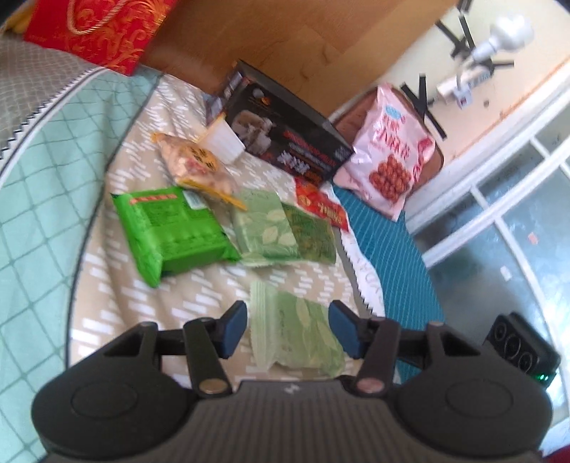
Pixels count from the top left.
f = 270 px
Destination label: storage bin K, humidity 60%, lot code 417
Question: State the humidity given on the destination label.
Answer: The label gives a humidity of 60%.

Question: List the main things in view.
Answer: Green packets, orange-brown packet, pink packet, red packet, dark box, patterned cloth, black gripper

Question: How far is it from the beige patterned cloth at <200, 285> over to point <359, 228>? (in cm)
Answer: I'd say 31 centimeters.

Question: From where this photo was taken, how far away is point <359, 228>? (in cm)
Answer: Depth: 42 centimeters.

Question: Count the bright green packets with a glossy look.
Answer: There is one bright green packet.

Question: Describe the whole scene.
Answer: Several packets and a dark box are laid out on a beige patterned cloth, with green fabric to either side. A black gripper reaches in from the bottom edge, near a pale green packet. On the right there is a white surface with a dark pattern and some shiny, rounded equipment.

